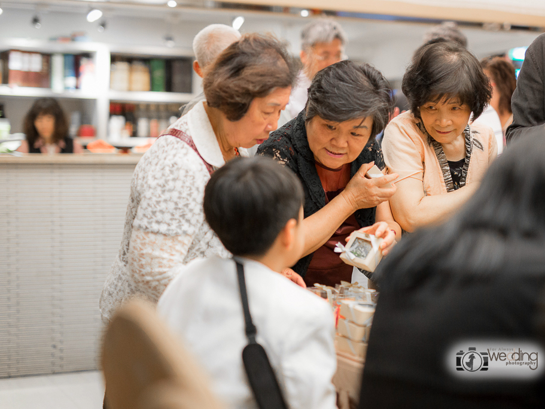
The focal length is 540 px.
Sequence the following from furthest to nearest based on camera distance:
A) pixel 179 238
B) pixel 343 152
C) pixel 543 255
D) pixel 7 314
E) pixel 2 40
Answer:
pixel 2 40 → pixel 7 314 → pixel 343 152 → pixel 179 238 → pixel 543 255

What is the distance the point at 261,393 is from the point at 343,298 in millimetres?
525

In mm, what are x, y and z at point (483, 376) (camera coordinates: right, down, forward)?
(341, 279, 872)

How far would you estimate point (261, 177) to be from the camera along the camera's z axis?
1.23 metres

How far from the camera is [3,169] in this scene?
3383mm

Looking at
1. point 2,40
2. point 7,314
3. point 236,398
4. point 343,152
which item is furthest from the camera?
point 2,40

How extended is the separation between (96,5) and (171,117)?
1.74m

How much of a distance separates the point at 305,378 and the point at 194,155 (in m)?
0.72

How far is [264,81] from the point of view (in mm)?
1570

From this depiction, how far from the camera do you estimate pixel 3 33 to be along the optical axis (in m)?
6.54

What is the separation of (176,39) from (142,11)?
653 millimetres

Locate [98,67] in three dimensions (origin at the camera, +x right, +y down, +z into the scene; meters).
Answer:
(-2.07, -1.63, 6.45)

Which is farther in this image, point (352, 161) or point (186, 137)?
point (352, 161)

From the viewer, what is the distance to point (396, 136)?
6.60 ft

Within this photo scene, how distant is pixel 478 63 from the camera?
1.98 meters

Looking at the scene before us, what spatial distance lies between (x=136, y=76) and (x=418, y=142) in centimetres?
529

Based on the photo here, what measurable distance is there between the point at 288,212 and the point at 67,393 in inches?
106

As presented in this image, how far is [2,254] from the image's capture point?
3.38 m

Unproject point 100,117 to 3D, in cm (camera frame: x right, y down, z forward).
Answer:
(-205, -105, 648)

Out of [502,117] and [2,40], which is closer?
[502,117]

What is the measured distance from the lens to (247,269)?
45.4 inches

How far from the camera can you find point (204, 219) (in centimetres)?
152

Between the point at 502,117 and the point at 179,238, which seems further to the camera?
the point at 502,117
